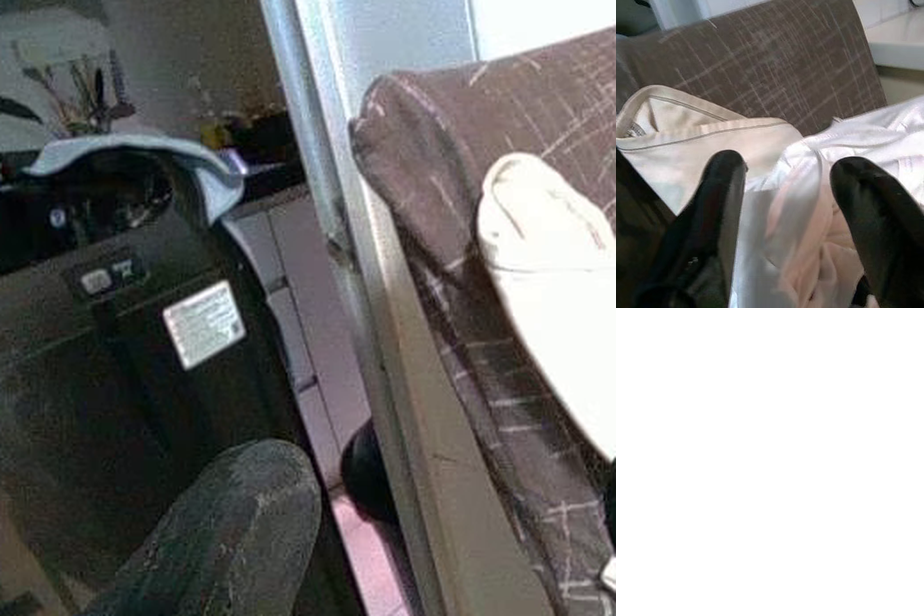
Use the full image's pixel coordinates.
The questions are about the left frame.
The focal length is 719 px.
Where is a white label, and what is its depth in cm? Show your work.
Position in the image: (201, 322)
Opposite edges: (173, 341), (238, 308)
Apparent size = sqrt((238 - 173)^2 + (341 - 308)^2) = 73 px
Physical size ≈ 5.6 cm
Depth = focal length * physical size / apparent size = 719 * 5.6 / 73 = 55.2 cm
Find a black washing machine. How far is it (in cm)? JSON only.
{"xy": [46, 437], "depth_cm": 46.0}
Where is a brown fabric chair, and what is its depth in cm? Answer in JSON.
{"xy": [577, 173], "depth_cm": 38.2}
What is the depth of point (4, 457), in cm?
44.3
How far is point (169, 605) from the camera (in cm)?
6.4
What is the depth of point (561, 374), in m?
0.32
